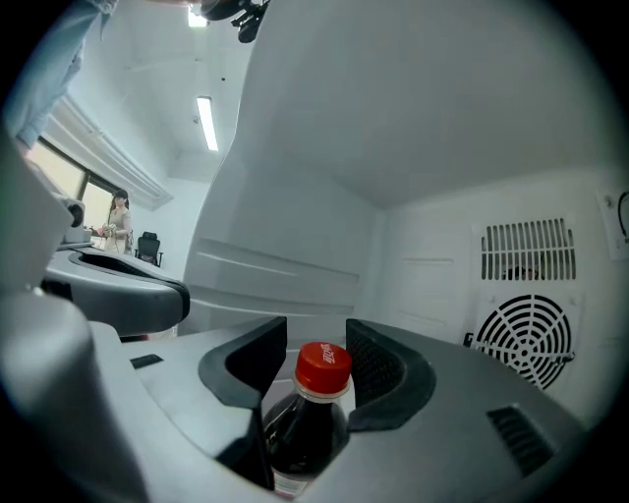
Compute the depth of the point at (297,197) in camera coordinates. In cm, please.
About 15.3 centimeters.
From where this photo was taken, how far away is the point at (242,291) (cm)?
About 12.5 centimeters.
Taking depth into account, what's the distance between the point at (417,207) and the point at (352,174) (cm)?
About 9.2 centimeters.
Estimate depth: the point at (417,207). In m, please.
About 0.160 meters.
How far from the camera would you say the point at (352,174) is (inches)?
About 5.7 inches.
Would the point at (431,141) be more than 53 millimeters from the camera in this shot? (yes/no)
Yes.
